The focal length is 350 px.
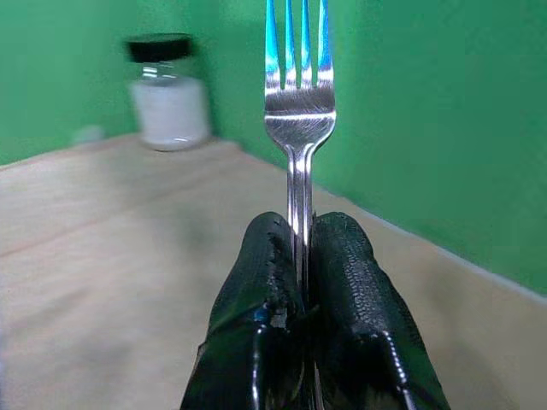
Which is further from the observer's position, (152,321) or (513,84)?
(152,321)

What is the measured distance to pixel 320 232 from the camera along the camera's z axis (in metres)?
0.087

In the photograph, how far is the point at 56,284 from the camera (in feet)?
0.940

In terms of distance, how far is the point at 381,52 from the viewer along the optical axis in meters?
0.277

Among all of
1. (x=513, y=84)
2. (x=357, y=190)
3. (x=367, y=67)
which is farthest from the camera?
(x=357, y=190)

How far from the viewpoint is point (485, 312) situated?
0.797 feet

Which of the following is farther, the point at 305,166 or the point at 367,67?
the point at 367,67

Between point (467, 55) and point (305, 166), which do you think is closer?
point (305, 166)

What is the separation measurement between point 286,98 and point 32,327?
259 mm

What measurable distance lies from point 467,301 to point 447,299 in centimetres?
1.4

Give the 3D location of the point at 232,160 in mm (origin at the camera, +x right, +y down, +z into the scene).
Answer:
(-57, -56, 470)

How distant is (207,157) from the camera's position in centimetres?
48.1

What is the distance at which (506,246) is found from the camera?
25.1 cm

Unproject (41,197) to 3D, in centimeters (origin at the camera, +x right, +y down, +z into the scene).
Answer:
(-27.5, -0.4, 40.7)

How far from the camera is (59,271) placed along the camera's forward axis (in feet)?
0.984

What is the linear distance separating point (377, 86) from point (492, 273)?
175 millimetres

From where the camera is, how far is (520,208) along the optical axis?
0.772ft

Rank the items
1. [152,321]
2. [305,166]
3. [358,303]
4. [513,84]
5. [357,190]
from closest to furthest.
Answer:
[358,303], [305,166], [513,84], [152,321], [357,190]

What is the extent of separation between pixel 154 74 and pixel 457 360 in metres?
0.460

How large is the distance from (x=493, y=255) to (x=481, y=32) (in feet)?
0.520

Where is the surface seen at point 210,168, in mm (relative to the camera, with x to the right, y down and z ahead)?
(-83, -43, 454)

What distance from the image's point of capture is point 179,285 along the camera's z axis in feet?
0.917

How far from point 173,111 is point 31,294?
294 millimetres
